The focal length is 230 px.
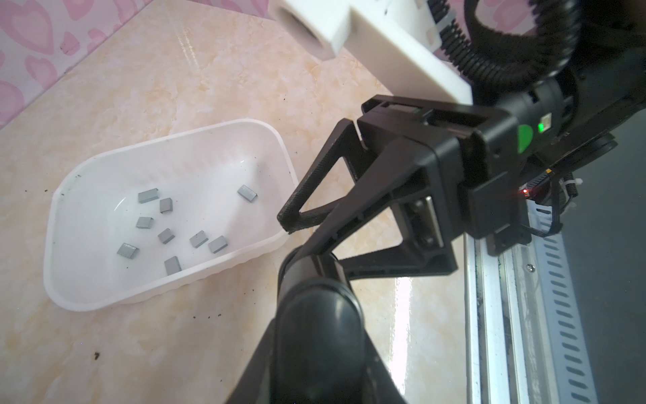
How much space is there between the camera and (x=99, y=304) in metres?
0.19

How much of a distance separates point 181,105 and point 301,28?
371mm

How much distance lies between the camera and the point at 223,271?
273 millimetres

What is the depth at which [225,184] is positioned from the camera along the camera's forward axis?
0.32 m

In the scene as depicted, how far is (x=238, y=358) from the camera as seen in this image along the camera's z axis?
0.775 feet

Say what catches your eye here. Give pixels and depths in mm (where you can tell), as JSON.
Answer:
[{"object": "loose staples", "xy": [166, 236], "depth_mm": 281}, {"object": "white tray", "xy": [140, 297]}, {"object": "black stapler", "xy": [314, 307], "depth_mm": 63}]

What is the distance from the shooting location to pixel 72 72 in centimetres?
41.2

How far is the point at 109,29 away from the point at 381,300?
720mm

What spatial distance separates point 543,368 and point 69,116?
2.372ft

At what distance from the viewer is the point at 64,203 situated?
0.23 metres

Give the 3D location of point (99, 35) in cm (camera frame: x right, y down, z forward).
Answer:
(-44.6, -32.3, 46.9)

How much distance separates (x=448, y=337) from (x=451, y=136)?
25.9 centimetres

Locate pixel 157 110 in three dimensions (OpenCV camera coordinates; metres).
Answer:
(-0.263, -0.142, 0.380)

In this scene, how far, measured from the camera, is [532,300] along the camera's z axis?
0.28m

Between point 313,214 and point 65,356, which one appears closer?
point 313,214

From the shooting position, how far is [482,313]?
268mm

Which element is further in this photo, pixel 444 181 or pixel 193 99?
pixel 193 99

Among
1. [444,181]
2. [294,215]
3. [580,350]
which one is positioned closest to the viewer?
[444,181]
